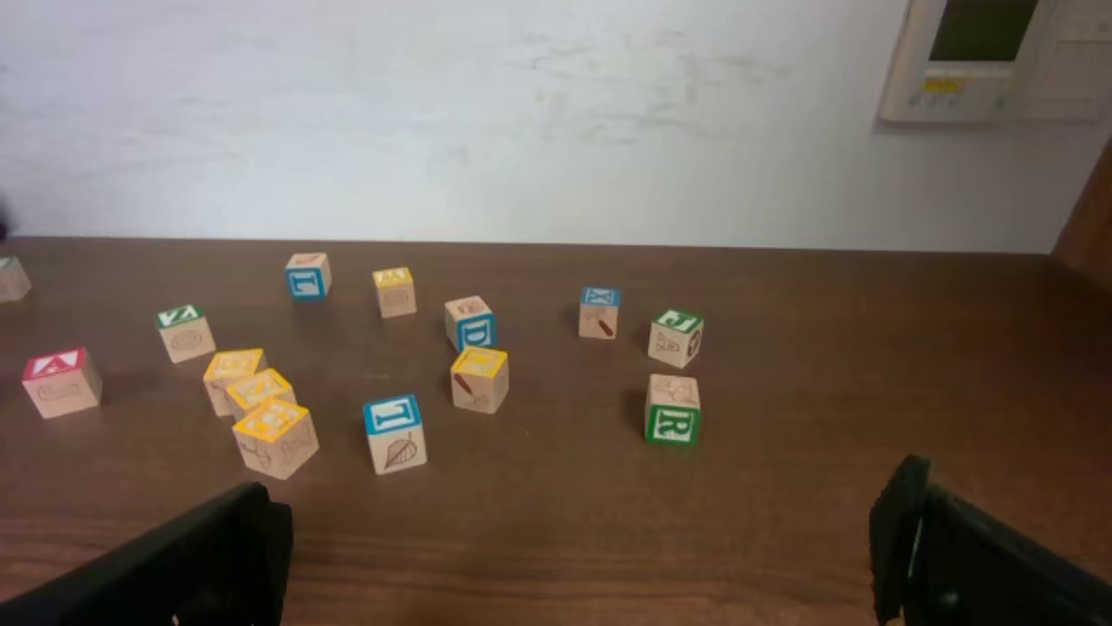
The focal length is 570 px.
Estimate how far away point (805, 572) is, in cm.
27.6
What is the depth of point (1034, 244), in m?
0.636
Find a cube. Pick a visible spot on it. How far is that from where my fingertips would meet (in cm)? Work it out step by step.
Where the fingertips would meet: at (549, 518), depth ≈ 9.5 cm
Cube: at (391, 416), depth ≈ 32.4 cm
Ahead = object depth - fingertip depth = 32.4 - 9.5 = 22.9 cm
Right of the fingertips ≈ -9.1 cm
Down from the fingertips ≈ 2.6 cm
Distance = √(ahead² + right² + down²) = √(22.9² + (-9.1)² + 2.6²) = 24.8 cm
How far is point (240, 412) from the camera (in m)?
0.342
